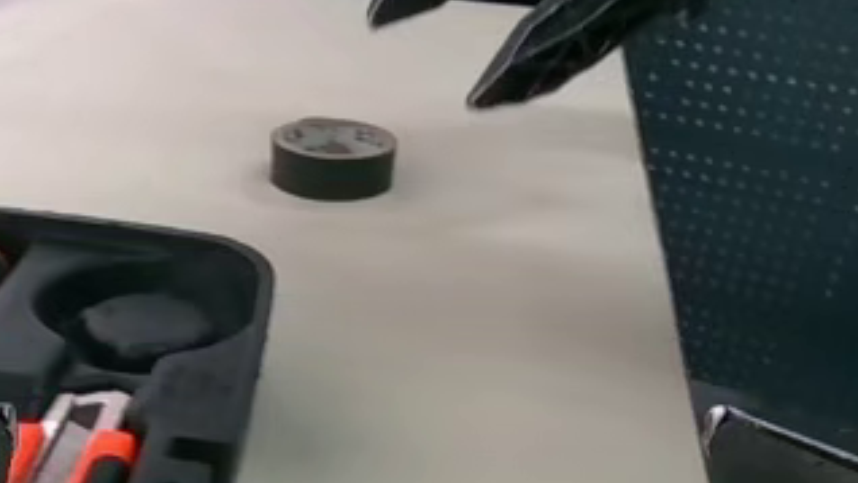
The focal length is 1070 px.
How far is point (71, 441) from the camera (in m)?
0.235
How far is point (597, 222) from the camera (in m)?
0.396
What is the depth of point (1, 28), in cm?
63.6
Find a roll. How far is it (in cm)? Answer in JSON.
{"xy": [333, 155], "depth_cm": 41.2}
